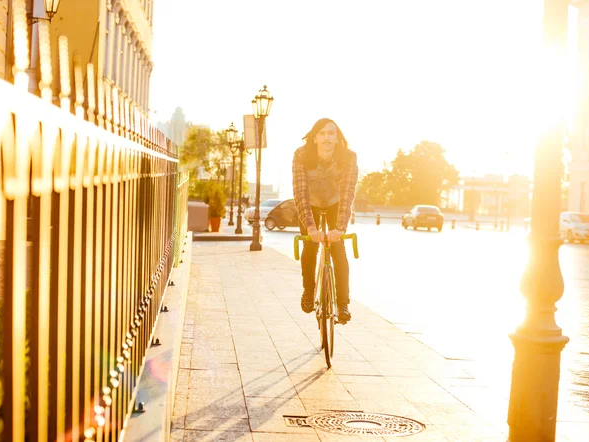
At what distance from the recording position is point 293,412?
5832mm

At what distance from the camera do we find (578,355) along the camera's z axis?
30.3 ft

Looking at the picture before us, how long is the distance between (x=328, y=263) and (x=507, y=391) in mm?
1689

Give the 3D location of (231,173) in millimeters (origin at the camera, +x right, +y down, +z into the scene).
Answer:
(-2830, -2134, 43317)

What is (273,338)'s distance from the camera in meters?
8.91

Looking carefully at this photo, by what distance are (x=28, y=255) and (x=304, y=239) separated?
16.3 feet

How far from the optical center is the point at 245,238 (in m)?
33.2

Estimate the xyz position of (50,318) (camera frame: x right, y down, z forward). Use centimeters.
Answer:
(-59, 23, 232)

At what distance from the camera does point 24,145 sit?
181 centimetres

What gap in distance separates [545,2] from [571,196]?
205 ft

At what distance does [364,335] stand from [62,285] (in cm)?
726

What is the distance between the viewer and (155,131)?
6275mm

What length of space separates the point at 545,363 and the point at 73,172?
3480 mm

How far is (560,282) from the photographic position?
5.32 meters

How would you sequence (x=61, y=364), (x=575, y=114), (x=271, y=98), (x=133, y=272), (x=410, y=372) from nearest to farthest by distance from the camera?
1. (x=61, y=364)
2. (x=133, y=272)
3. (x=410, y=372)
4. (x=271, y=98)
5. (x=575, y=114)

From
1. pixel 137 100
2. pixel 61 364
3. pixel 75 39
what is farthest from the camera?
pixel 137 100

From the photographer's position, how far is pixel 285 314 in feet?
35.8

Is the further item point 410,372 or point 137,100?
point 137,100

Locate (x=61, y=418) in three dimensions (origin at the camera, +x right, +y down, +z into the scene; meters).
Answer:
(-0.60, 0.51, 2.47)

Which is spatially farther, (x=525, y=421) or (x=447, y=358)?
(x=447, y=358)

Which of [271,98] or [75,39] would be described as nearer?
[271,98]

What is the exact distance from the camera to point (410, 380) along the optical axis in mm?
7073

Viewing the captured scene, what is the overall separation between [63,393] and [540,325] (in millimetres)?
3404
